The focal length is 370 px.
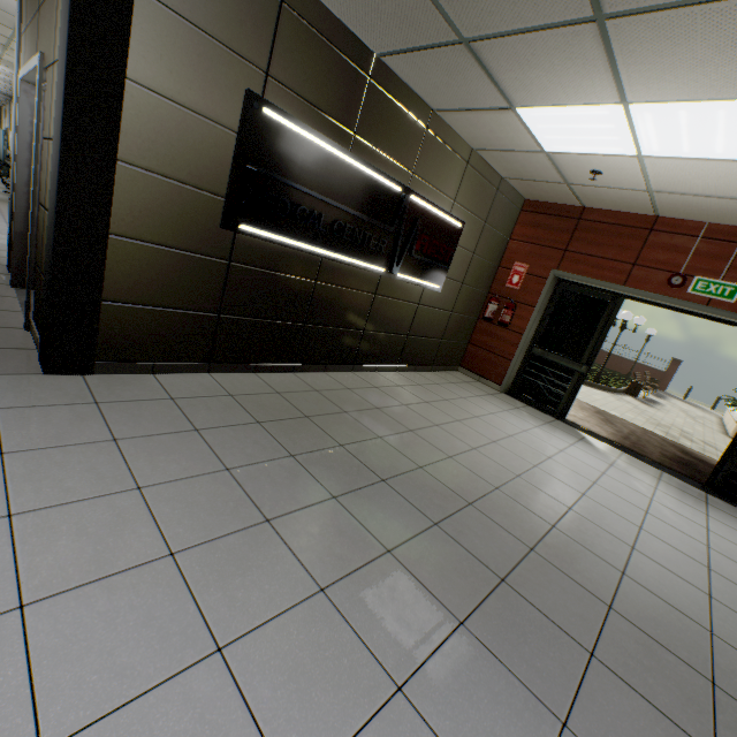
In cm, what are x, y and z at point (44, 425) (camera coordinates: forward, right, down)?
(222, -195, 34)

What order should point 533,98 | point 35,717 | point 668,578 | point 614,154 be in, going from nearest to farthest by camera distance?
point 35,717, point 668,578, point 533,98, point 614,154

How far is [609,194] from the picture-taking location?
499cm

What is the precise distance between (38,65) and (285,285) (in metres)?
2.38

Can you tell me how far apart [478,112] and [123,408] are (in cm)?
440

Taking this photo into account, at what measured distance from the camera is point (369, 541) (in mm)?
2135

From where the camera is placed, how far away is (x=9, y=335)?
10.3ft

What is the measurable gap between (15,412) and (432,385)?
4.73 meters

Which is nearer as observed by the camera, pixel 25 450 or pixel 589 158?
pixel 25 450

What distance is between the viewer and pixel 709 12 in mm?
2012

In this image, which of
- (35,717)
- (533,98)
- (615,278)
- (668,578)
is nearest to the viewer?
(35,717)

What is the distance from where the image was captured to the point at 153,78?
8.18 feet

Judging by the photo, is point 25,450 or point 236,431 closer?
point 25,450

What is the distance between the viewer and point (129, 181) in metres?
2.62

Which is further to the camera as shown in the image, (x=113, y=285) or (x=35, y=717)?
(x=113, y=285)

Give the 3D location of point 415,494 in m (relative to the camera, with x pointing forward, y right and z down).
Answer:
(2.74, 0.35, 0.94)

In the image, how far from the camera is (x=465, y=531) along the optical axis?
2.51 meters

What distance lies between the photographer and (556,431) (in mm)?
5480

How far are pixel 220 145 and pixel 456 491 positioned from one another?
3.34m

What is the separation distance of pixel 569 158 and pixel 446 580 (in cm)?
471

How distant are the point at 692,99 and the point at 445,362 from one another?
15.3 feet

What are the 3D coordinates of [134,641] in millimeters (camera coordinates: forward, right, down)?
(1312, -834, 973)

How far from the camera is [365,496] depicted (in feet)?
8.30
